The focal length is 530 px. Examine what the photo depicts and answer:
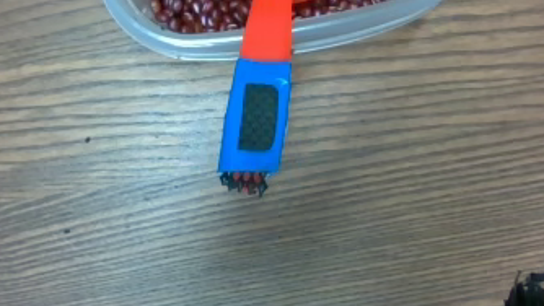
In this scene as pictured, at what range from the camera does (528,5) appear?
11.51 inches

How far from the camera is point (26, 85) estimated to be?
0.285m

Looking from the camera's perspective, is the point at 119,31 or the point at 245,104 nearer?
the point at 245,104

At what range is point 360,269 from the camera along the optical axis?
0.298 m

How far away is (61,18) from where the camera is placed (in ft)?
0.930

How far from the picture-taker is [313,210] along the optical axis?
29.5 cm

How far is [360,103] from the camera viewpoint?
0.292 metres

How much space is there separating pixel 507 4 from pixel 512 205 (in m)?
0.111

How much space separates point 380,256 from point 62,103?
0.194 metres

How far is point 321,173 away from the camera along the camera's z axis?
0.294m

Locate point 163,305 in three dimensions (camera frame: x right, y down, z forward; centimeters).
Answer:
(-6.0, 8.3, 29.5)

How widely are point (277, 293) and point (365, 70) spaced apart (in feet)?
0.432

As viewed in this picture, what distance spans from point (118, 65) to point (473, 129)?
199mm

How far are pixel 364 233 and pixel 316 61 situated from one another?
98 millimetres

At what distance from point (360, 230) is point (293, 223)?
0.121ft

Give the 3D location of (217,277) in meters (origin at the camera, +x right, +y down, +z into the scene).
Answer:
(-0.030, 0.068, 0.295)

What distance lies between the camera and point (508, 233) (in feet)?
0.983

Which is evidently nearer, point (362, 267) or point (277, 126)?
point (277, 126)

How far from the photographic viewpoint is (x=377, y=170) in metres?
0.295

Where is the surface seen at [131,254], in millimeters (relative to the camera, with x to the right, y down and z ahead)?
(-78, 56, 293)
